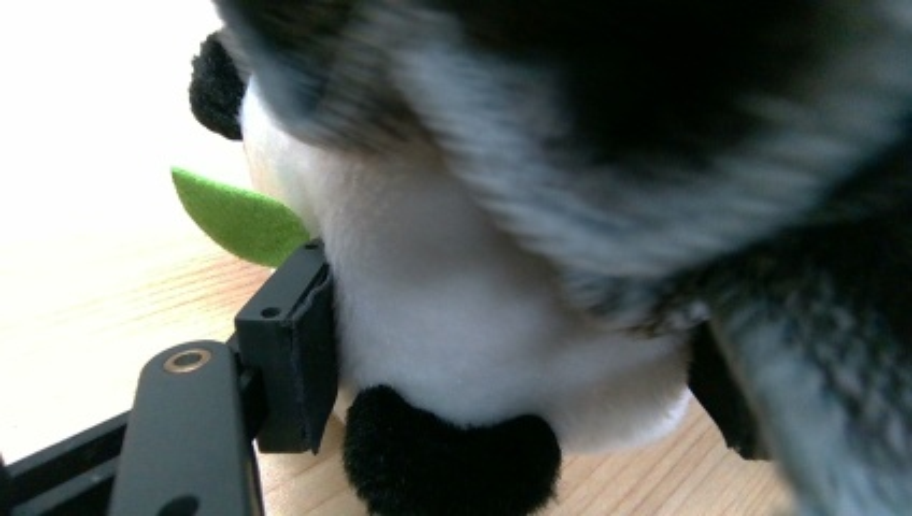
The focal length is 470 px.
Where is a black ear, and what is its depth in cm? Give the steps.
Position in the image: (435, 467)
Edges: (345, 451), (560, 451)
Size in the image = 560 − 345 = 215 px
Physical size ≈ 3.3 cm
Distance = focal length × physical size / size in the image = 470 × 3.3 / 215 = 7.2 cm
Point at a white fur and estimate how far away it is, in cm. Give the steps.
Position in the image: (463, 332)
Edges: (362, 389), (488, 220)
Size in the image = √((488 − 362)² + (389 − 220)²) = 211 px
Physical size ≈ 3.7 cm
Distance = focal length × physical size / size in the image = 470 × 3.7 / 211 = 8.2 cm
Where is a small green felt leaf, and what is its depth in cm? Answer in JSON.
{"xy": [252, 224], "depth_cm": 9.9}
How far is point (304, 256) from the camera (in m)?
0.086
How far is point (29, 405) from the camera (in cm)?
11.3
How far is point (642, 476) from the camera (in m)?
0.143
